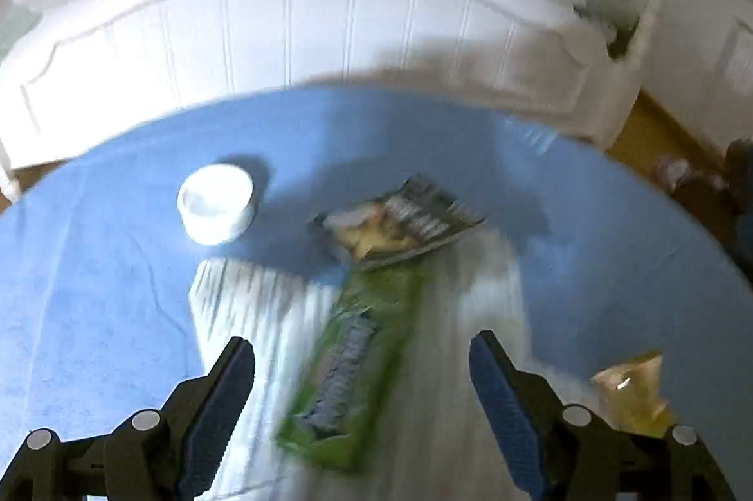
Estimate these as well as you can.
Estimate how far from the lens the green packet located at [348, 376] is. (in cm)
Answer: The distance from the camera to the green packet located at [348, 376] is 12.4cm.
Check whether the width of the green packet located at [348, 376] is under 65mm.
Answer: Yep.
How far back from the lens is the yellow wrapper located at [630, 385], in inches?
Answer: The camera is separated from the yellow wrapper located at [630, 385] by 5.3in.
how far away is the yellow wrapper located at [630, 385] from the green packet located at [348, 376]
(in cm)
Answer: Going straight from the green packet located at [348, 376] to the yellow wrapper located at [630, 385] covers 12.3cm.
